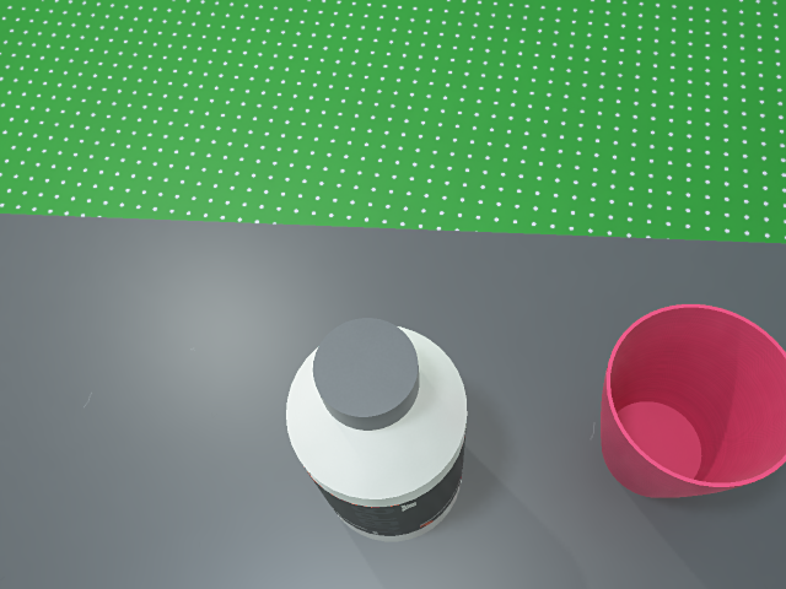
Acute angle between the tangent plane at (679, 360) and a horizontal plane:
81°
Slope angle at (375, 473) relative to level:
56°
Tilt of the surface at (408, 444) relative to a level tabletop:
56°
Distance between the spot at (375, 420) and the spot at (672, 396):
16.4 centimetres
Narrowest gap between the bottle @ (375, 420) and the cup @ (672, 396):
4.8 centimetres
